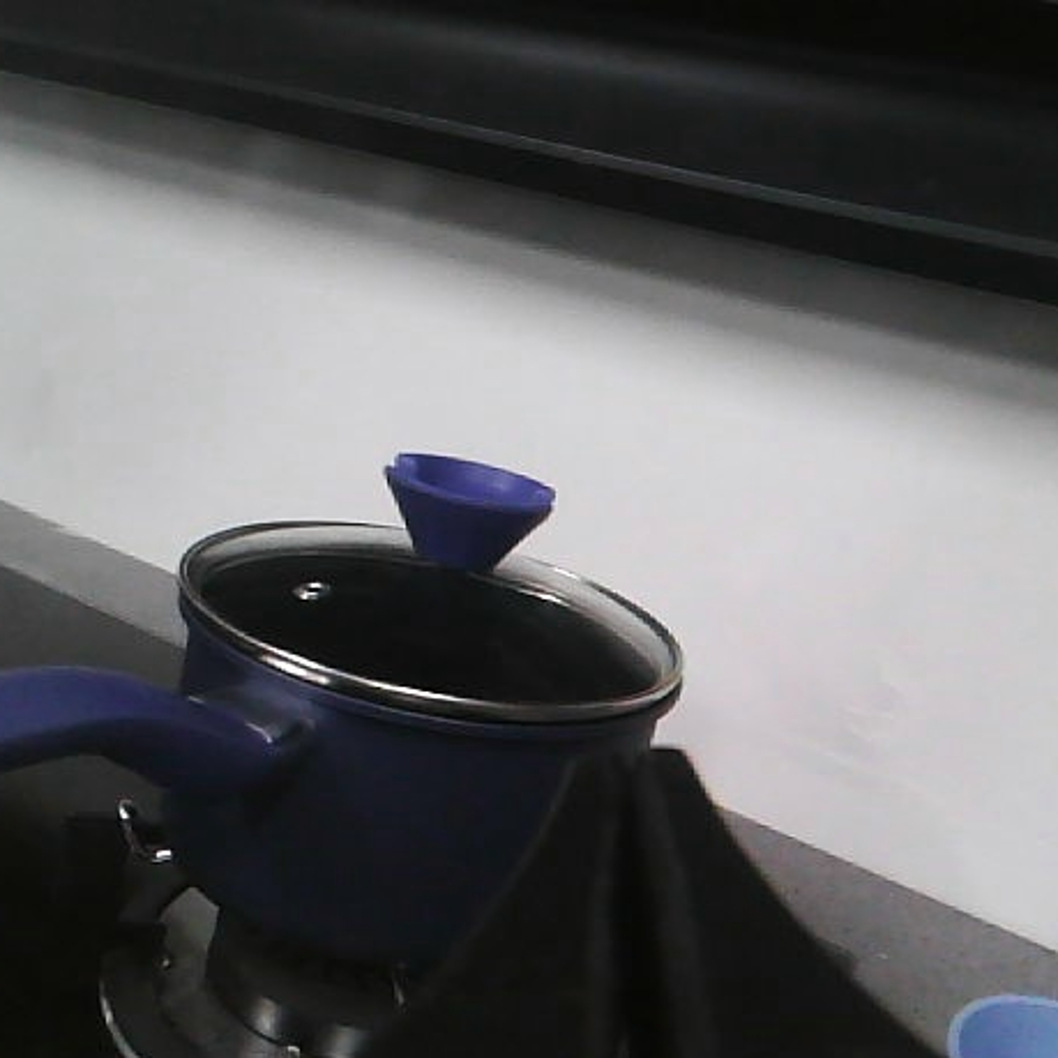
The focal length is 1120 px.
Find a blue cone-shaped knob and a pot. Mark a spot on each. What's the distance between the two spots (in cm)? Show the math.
Blue cone-shaped knob: pixel (471, 503), depth ≈ 37.4 cm
Pot: pixel (390, 764), depth ≈ 32.2 cm
Difference across the image ≈ 7.7 cm
Depth difference = 37.4 − 32.2 = 5.2 cm
Straight-line distance = √(difference across the image² + depth difference²) = √(7.7² + 5.2²) = 9.3 cm
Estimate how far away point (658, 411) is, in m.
0.65
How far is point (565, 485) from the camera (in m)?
0.68
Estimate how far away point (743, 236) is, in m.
0.57
